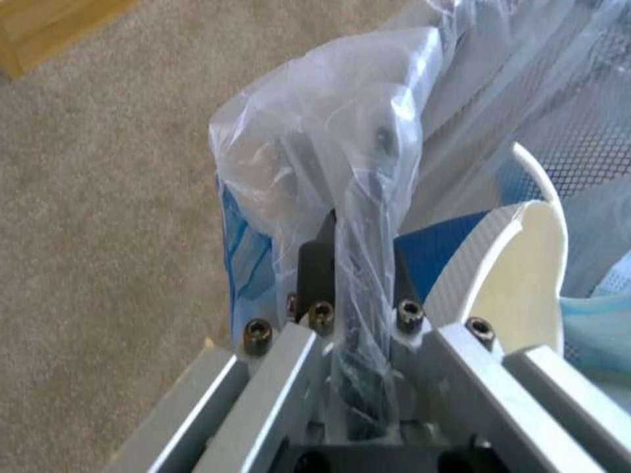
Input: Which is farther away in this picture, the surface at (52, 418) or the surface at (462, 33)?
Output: The surface at (52, 418)
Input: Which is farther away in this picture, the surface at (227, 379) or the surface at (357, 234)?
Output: The surface at (357, 234)
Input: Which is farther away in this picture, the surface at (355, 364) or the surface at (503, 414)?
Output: The surface at (355, 364)
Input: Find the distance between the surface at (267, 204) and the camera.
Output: 14.5 cm
